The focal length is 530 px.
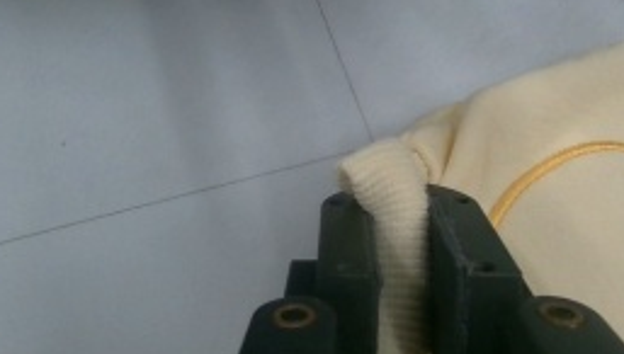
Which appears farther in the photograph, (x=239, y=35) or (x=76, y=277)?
(x=239, y=35)

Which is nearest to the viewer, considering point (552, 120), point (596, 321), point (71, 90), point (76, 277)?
point (596, 321)

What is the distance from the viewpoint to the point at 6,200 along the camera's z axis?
0.139 m

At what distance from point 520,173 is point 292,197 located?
0.192 feet

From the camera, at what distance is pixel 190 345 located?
120 mm

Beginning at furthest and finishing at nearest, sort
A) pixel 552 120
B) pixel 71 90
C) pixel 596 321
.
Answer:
pixel 71 90, pixel 552 120, pixel 596 321

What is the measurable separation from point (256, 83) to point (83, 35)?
0.056m

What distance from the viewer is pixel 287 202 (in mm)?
136

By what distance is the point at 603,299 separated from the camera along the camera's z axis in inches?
3.49

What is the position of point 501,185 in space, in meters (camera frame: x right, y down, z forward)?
(0.037, 0.002, 0.100)

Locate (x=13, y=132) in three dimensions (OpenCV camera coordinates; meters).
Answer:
(-0.081, -0.012, 0.149)

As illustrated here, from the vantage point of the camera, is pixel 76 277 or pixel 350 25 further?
pixel 350 25

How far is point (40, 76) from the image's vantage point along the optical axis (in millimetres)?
158

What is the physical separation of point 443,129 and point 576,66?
0.106 ft

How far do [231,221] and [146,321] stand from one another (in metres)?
0.031

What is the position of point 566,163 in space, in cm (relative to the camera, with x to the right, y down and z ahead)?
(5.0, -0.3, 10.0)

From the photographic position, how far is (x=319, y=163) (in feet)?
0.462

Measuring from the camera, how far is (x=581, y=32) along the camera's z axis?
0.520ft

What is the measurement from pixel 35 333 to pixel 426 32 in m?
0.132

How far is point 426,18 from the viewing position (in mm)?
164

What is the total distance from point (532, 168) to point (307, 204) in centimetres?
5.7

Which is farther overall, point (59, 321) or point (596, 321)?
point (59, 321)

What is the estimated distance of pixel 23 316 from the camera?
4.91 inches
